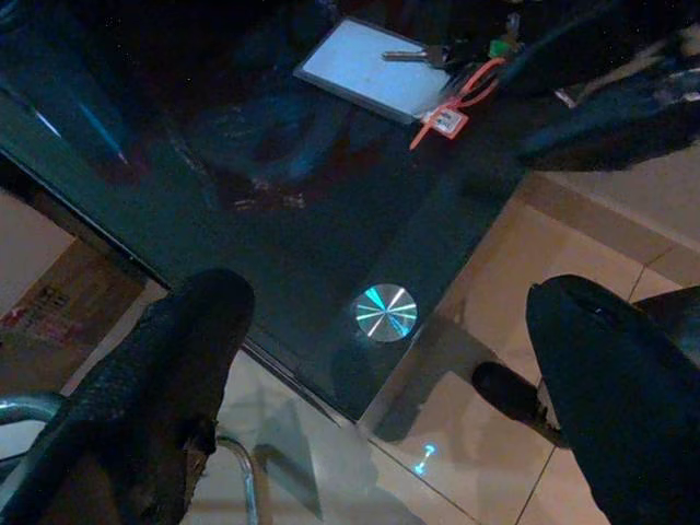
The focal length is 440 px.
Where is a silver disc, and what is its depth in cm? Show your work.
Position in the image: (384, 313)
Opposite edges: (355, 319), (416, 306)
Span in pixels = sqrt((416 - 355)^2 + (319 - 306)^2) = 62 px
Actual span: about 2.9 cm
Distance = focal length * actual span / span in pixels = 440 * 2.9 / 62 = 20.6 cm
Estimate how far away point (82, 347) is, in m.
0.73
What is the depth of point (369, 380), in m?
0.20
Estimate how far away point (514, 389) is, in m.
0.71
